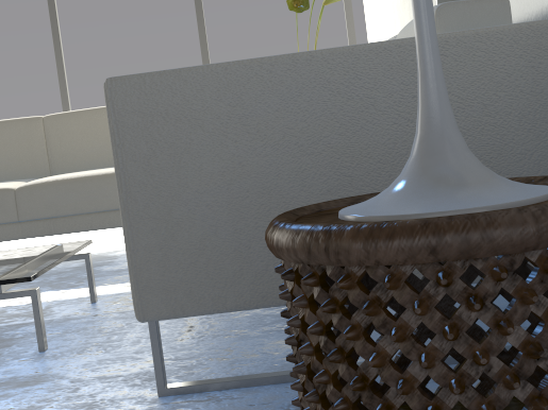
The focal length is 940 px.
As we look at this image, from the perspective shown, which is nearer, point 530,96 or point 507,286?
point 507,286

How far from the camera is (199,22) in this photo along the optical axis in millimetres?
6124

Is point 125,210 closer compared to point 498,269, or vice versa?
point 498,269

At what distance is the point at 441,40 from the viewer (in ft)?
5.34

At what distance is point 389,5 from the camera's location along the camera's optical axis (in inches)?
159

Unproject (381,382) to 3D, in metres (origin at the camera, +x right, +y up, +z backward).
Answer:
(0.16, -0.26, -1.39)

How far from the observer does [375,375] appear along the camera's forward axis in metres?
1.03

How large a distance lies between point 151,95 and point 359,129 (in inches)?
14.4

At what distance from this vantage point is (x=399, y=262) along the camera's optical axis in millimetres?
985

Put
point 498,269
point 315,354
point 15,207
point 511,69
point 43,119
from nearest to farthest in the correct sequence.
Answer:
point 498,269 < point 315,354 < point 511,69 < point 15,207 < point 43,119

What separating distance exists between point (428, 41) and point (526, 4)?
35.0 inches

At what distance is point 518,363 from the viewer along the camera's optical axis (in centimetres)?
99

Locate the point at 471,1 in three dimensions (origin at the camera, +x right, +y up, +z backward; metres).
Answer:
(0.35, 0.37, -1.71)

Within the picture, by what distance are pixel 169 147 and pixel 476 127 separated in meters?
0.53

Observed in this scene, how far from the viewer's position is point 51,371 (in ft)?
6.72

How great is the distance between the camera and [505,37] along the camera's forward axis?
64.0 inches

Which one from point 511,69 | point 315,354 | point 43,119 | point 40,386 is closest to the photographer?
point 315,354

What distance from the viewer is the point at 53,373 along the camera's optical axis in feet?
6.64

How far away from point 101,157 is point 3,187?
0.65m

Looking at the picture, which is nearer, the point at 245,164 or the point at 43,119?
the point at 245,164

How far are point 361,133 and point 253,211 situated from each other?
0.76 feet

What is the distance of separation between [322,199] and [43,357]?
909mm

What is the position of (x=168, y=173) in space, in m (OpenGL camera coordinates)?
(-0.19, 0.06, -1.65)
